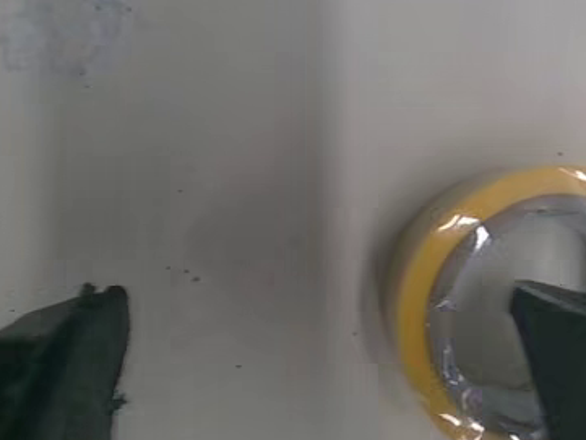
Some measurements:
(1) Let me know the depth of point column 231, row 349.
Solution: 113 mm.
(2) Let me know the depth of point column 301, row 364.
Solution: 114 mm.
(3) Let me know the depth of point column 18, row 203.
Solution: 112 mm.
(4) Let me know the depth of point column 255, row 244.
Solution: 113 mm.
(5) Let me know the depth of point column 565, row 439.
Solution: 84 mm.
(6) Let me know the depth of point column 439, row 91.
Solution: 112 mm.
